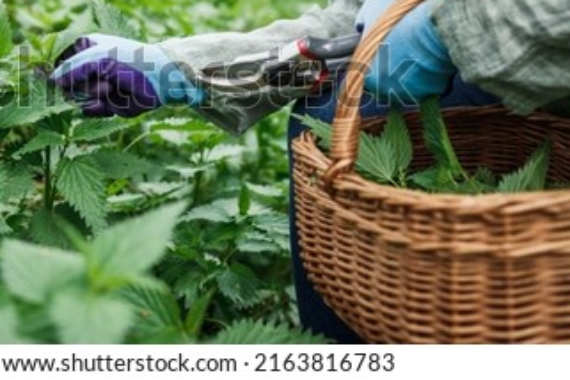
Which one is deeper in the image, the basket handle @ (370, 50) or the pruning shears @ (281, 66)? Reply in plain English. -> Probably the pruning shears.
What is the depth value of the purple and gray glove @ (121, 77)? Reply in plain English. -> About 1.41 m from the camera.
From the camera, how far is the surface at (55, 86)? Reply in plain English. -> Roughly 1.40 m.
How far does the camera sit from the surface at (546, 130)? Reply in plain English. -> It's roughly 1.38 m from the lens.
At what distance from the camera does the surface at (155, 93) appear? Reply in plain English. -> That's 1.44 m.
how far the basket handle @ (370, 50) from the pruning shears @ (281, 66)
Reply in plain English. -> Close to 0.24 m.
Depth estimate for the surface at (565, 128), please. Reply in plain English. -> Roughly 1.36 m.
